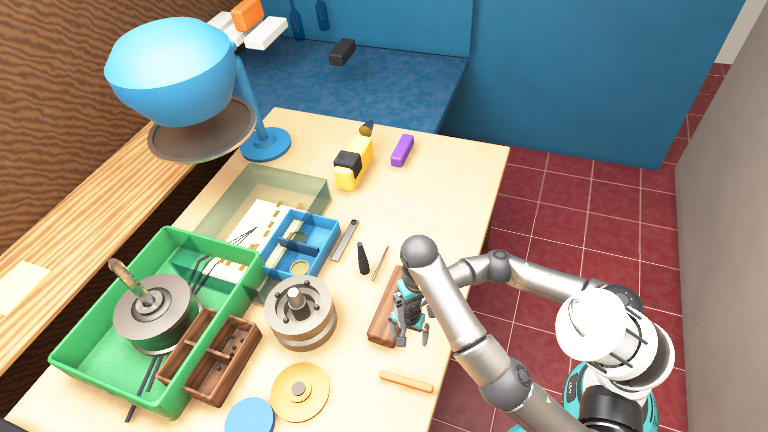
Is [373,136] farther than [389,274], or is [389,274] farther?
[373,136]

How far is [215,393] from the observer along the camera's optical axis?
54.28 inches

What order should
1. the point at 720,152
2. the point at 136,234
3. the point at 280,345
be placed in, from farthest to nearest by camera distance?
the point at 136,234, the point at 720,152, the point at 280,345

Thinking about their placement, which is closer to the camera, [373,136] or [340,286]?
[340,286]

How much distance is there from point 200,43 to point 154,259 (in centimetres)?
84.8

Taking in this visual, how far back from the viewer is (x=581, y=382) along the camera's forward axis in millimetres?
1005

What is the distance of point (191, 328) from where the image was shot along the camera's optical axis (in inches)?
60.31

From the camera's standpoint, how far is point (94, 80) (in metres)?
2.163

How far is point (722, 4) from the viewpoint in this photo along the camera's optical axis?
218.8 cm

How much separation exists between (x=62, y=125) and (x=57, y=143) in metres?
0.086

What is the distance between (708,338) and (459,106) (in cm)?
199.2

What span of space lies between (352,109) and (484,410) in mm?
1708

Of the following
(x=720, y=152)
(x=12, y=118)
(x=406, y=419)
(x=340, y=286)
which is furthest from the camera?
(x=720, y=152)

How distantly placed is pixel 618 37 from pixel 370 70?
1.422 metres

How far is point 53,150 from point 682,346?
3128mm

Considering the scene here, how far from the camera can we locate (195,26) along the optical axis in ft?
5.119

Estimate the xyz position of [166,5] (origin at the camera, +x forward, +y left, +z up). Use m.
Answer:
(2.455, 1.195, 1.156)

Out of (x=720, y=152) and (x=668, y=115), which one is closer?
(x=720, y=152)

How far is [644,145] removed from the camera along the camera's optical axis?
2.878 metres

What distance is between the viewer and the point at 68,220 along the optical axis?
80.65 inches

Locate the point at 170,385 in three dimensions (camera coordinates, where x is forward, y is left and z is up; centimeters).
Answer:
(134.6, 64.3, -51.1)

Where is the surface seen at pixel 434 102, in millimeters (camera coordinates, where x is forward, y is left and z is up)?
(2530, -286, 643)

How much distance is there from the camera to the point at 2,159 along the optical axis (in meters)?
1.864
